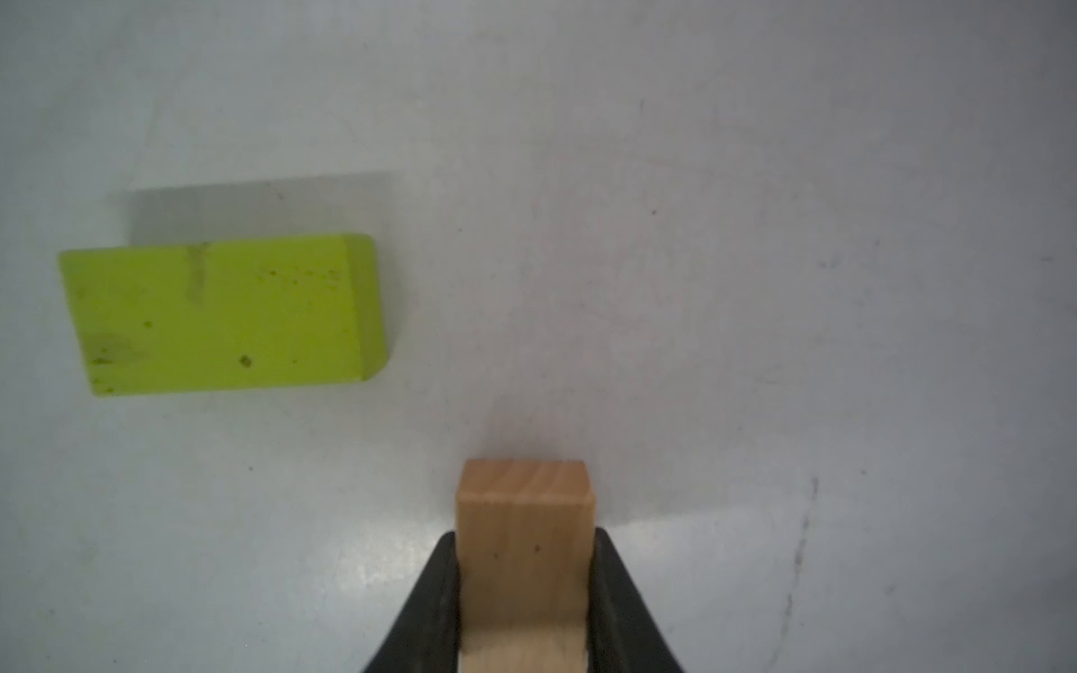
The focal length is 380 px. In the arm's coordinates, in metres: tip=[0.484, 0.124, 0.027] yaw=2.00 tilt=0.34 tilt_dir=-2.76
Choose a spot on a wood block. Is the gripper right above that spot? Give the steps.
Wood block: at (525, 559)
Going straight down, the gripper lands at: (526, 551)
Error right in the picture: about 0.000 m
Error up in the picture: about 0.009 m, ignoring height (the point only appears below the landing spot because of the viewpoint)
Picture right, in the arm's axes = (cos(yaw), sin(yaw)) = (cos(2.00), sin(2.00)) = (-0.416, 0.909)
Picture up, in the arm's axes = (-sin(yaw), cos(yaw)) = (-0.909, -0.416)
Move = error right * picture right + error up * picture up = 0.000 * (-0.416, 0.909) + 0.009 * (-0.909, -0.416) = (-0.008, -0.004) m
Goal = tip + move = (0.484, 0.124) + (-0.008, -0.004) = (0.476, 0.120) m
Distance to move = sqrt((-0.008)^2 + (-0.004)^2) = 0.009 m
Lined up (within 0.02 m)? 0.009 < 0.02, so yes
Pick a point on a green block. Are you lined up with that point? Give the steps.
Green block: at (220, 313)
Going straight down, the gripper lands at: (526, 551)
Error right in the picture: about -0.065 m
Error up in the picture: about 0.056 m
Picture right, in the arm's axes = (cos(yaw), sin(yaw)) = (cos(2.00), sin(2.00)) = (-0.416, 0.909)
Picture up, in the arm's axes = (-sin(yaw), cos(yaw)) = (-0.909, -0.416)
Move = error right * picture right + error up * picture up = -0.065 * (-0.416, 0.909) + 0.056 * (-0.909, -0.416) = (-0.024, -0.082) m
Goal = tip + move = (0.484, 0.124) + (-0.024, -0.082) = (0.460, 0.042) m
Distance to move = sqrt((-0.024)^2 + (-0.082)^2) = 0.085 m
Lined up (within 0.02 m)? 0.085 >= 0.02, so no
